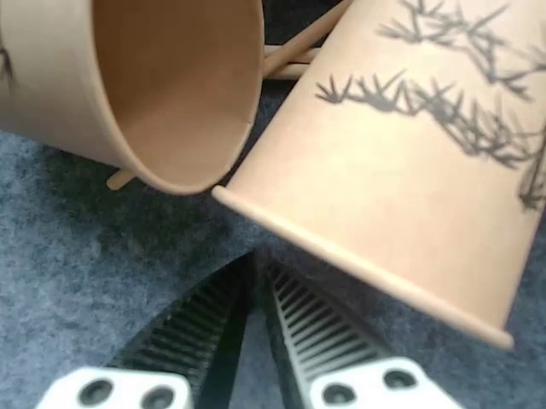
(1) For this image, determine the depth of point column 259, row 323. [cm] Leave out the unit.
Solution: 13.4
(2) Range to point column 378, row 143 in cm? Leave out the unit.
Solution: 7.2
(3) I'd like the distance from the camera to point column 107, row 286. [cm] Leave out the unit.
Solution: 14.2
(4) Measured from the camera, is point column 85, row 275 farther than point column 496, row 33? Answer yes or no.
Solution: yes
